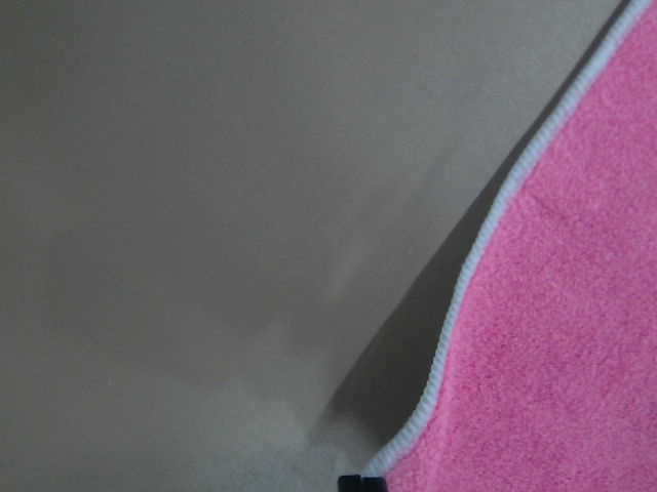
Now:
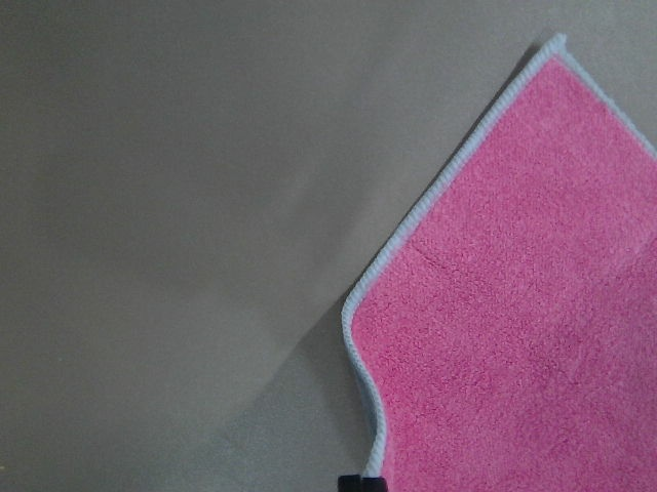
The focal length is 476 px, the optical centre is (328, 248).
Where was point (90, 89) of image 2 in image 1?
[120, 47]
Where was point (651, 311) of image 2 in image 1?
out of view
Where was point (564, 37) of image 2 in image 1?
out of view
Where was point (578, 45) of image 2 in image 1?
out of view
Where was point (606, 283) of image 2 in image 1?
out of view
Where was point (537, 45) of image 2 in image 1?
out of view
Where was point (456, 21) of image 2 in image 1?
out of view
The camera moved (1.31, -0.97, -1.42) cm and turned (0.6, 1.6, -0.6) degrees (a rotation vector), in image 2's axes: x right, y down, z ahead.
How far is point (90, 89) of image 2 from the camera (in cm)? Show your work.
Same point in image 1: (120, 47)
Lens distortion: small
Corrected for the turn = (120, 47) rotated by (-0.6, -1.6, 0.6) degrees = (107, 48)
Shift in y = 48 − 89 = -41 px
Pixels from centre = 48 − 248 = -200 px
Depth = (focal length × move down − pixels from centre × move ahead) / shift = (476 × (-0.97) − (-200) × (-1.42)) / (-41) = (-461.72 − 284) / (-41) = -745.72 / (-41) = 18.2 cm
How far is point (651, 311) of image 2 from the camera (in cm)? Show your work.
Same point in image 1: out of view, so can't triangulate
Estimated depth ≈ 25.0 cm
